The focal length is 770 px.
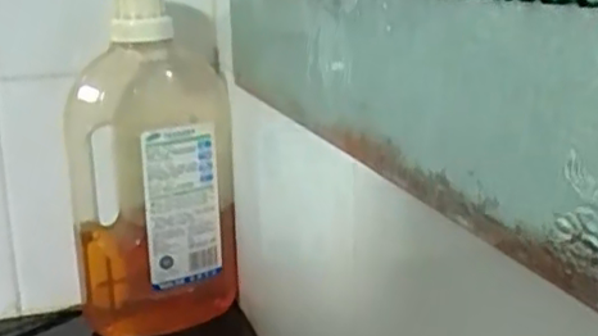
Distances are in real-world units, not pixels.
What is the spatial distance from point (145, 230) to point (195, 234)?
0.04 m

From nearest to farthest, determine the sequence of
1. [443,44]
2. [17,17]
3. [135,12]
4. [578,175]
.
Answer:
[578,175]
[443,44]
[135,12]
[17,17]

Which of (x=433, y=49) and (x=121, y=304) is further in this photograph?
(x=121, y=304)

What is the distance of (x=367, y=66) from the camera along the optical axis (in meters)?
0.31

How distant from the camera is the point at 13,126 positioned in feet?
1.85

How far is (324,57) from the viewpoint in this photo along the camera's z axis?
354 millimetres

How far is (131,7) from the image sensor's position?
511 mm

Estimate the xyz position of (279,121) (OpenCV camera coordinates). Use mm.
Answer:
(-13, -32, 519)

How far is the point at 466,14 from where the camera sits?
23.0cm

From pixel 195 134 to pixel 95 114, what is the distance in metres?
0.07

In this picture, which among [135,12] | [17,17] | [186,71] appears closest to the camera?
[135,12]

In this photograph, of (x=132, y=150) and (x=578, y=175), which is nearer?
(x=578, y=175)

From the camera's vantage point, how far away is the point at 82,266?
0.58m

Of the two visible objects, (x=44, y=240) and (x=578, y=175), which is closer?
(x=578, y=175)

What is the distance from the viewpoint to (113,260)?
0.55 m

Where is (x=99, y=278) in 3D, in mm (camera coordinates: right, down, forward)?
(-150, 84, 575)

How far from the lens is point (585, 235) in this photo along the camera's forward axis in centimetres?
19.6

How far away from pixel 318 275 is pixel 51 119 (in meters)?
0.23

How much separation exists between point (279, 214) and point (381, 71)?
0.27m

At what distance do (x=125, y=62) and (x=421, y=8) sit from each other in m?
0.32

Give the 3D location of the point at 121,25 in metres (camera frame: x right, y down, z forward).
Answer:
(-0.121, -0.097, 0.517)

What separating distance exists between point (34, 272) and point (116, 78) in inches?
6.94

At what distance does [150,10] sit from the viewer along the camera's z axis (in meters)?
0.52
